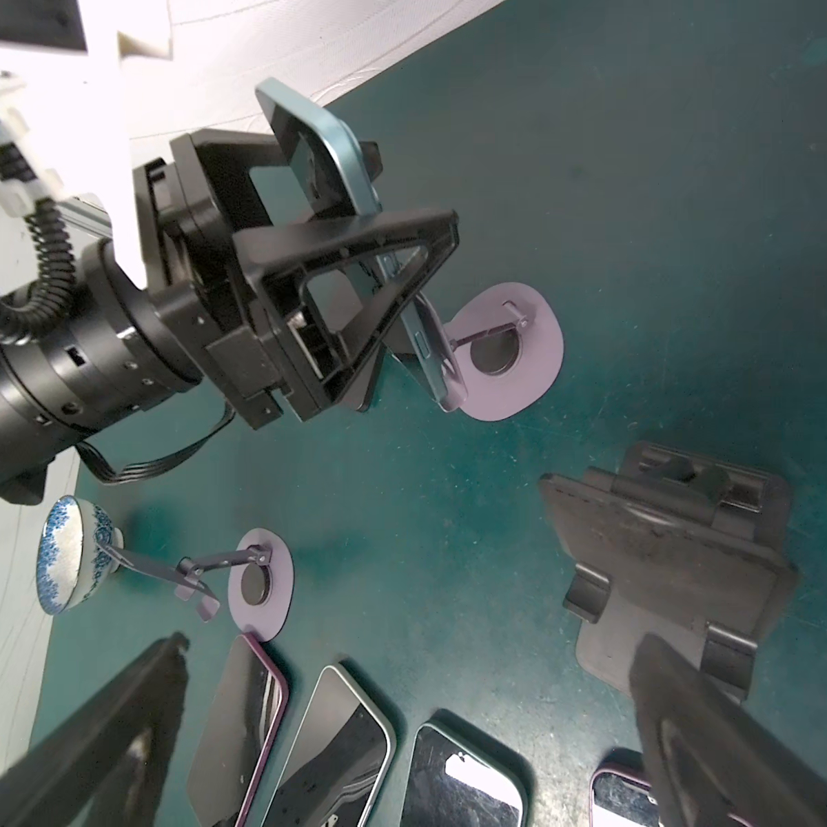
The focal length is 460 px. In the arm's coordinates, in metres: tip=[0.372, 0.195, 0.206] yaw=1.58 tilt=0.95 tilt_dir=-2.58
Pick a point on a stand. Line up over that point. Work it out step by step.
Stand: at (524, 359)
Where the gripper would land: (592, 599)
Gap right in the picture ≈ -0.037 m
Gap up in the picture ≈ 0.127 m
Picture right, in the arm's axes = (cos(yaw), sin(yaw)) = (cos(1.58), sin(1.58)) = (-0.009, 1.000)
Picture up, in the arm's axes = (-sin(yaw), cos(yaw)) = (-1.000, -0.009)
Move = gap right × picture right + gap up × picture up = -0.037 × (-0.009, 1.000) + 0.127 × (-1.000, -0.009) = (-0.127, -0.038) m
Target = tip + move = (0.372, 0.195) + (-0.127, -0.038) = (0.245, 0.157) m
Distance to move = √((-0.127)² + (-0.038)²) = 0.133 m
Lined up before the move (within 0.02 m)? 0.133 ≥ 0.02, so no
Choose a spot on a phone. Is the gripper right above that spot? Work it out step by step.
Phone: at (328, 154)
Where the gripper would land: (592, 599)
Gap right in the picture ≈ -0.025 m
Gap up in the picture ≈ 0.131 m
Picture right, in the arm's axes = (cos(yaw), sin(yaw)) = (cos(1.58), sin(1.58)) = (-0.009, 1.000)
Picture up, in the arm's axes = (-sin(yaw), cos(yaw)) = (-1.000, -0.009)
Move = gap right × picture right + gap up × picture up = -0.025 × (-0.009, 1.000) + 0.131 × (-1.000, -0.009) = (-0.131, -0.026) m
Target = tip + move = (0.372, 0.195) + (-0.131, -0.026) = (0.241, 0.169) m
Distance to move = √((-0.131)² + (-0.026)²) = 0.134 m
Lined up (within 0.02 m)? 0.134 ≥ 0.02, so no
